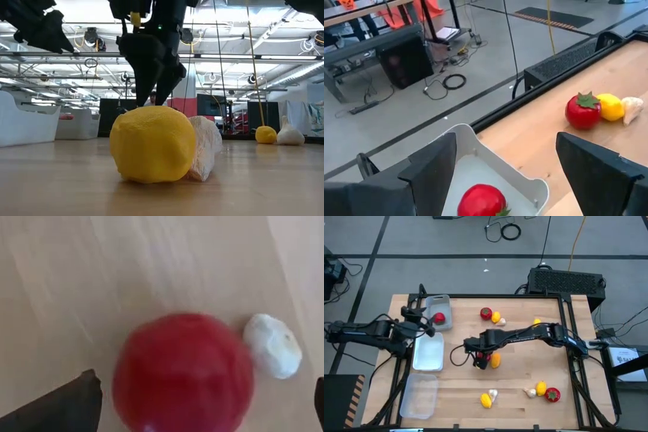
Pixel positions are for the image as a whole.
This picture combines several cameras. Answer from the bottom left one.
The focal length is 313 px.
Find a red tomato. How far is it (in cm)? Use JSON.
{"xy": [183, 382], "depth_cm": 12.0}
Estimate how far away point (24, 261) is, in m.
0.165
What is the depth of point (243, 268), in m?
0.173
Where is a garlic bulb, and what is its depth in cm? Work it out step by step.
Location: (273, 347)
Opposite edges: (257, 314), (289, 378)
Size in the image = sqrt((289 - 257)^2 + (378 - 314)^2) = 72 px
Physical size: about 3.7 cm
Depth = focal length * physical size / size in the image = 313 * 3.7 / 72 = 16.1 cm
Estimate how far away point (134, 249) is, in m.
0.168
